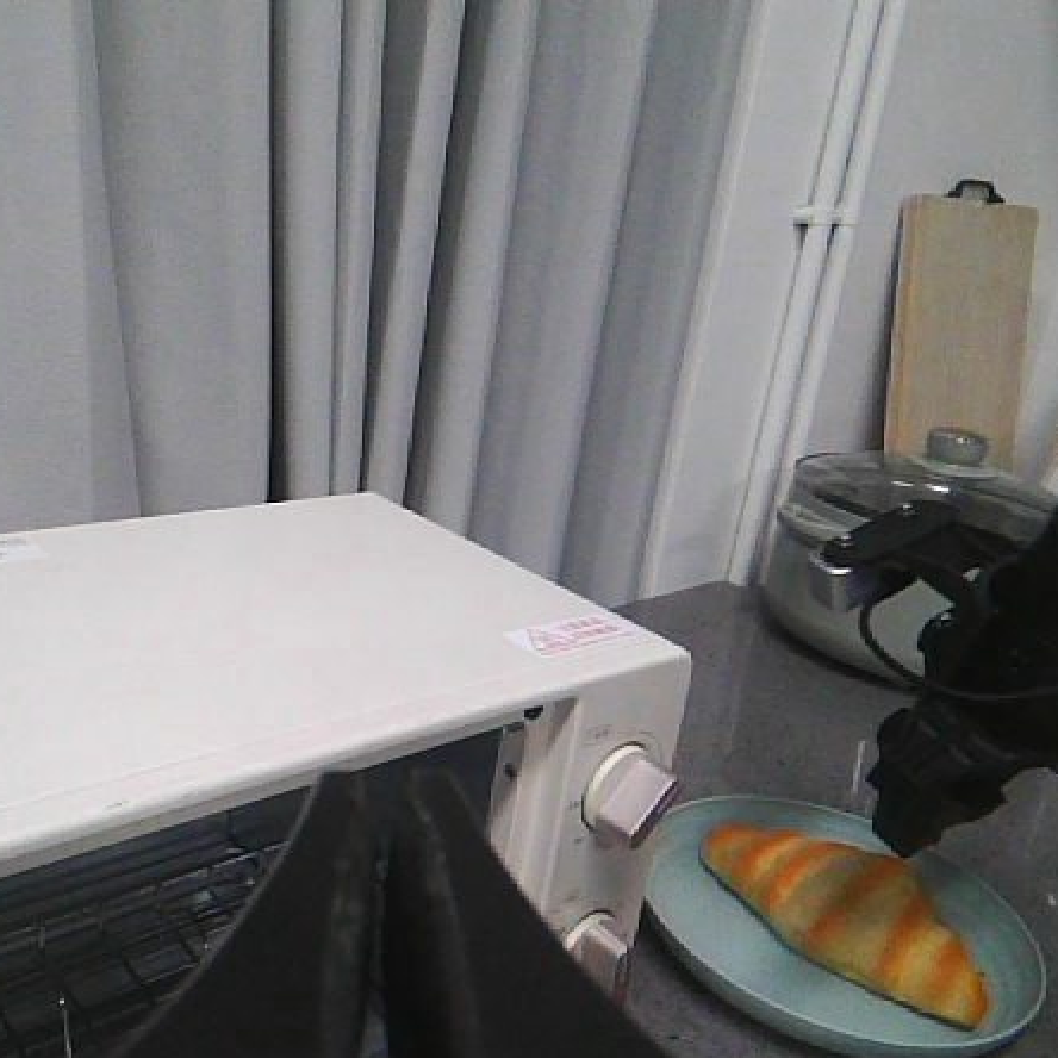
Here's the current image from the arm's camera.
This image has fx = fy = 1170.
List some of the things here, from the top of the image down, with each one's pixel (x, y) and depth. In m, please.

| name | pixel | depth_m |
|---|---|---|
| wooden cutting board | [963, 282] | 1.217 |
| orange bread roll | [851, 911] | 0.580 |

